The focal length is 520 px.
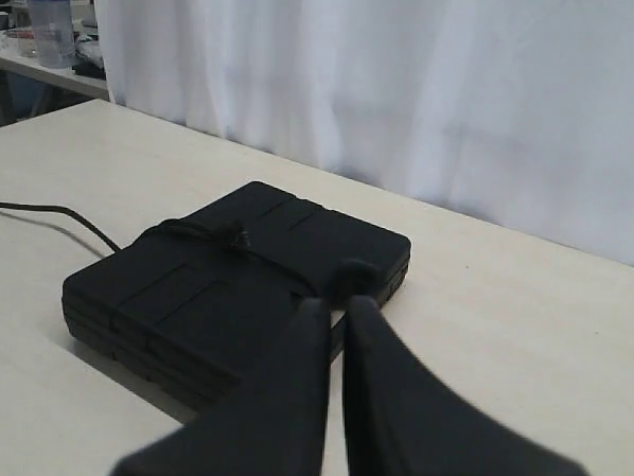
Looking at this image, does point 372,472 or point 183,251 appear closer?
point 372,472

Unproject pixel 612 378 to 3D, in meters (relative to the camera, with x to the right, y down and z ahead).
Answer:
(0.269, 0.128, 0.485)

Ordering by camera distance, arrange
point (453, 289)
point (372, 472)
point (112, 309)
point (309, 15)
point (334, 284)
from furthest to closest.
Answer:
point (309, 15) > point (453, 289) > point (334, 284) > point (112, 309) > point (372, 472)

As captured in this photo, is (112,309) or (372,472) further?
(112,309)

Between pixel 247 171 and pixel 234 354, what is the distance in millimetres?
426

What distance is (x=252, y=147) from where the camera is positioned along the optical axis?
84.4 centimetres

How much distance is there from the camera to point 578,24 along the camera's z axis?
0.539m

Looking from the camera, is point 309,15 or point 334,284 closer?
point 334,284

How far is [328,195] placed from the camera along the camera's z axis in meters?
0.729

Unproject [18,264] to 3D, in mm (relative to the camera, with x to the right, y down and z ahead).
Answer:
(-300, 26, 535)

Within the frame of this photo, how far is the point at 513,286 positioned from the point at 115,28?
2.417 ft

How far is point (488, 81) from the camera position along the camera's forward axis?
2.014ft

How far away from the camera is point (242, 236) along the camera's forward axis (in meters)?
0.494

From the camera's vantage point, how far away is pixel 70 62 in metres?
1.081

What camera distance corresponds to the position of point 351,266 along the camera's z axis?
0.493 metres

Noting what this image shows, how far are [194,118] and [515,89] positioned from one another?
0.511 metres

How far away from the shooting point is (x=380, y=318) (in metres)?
0.105

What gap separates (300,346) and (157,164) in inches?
27.90

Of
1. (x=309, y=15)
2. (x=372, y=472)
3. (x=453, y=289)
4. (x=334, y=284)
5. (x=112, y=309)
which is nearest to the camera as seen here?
(x=372, y=472)

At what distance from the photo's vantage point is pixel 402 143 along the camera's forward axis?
71.4 cm

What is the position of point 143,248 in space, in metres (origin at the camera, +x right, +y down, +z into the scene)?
(-0.155, 0.009, 0.471)

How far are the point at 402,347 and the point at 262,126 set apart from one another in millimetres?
759

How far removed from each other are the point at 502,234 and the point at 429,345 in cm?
25.4
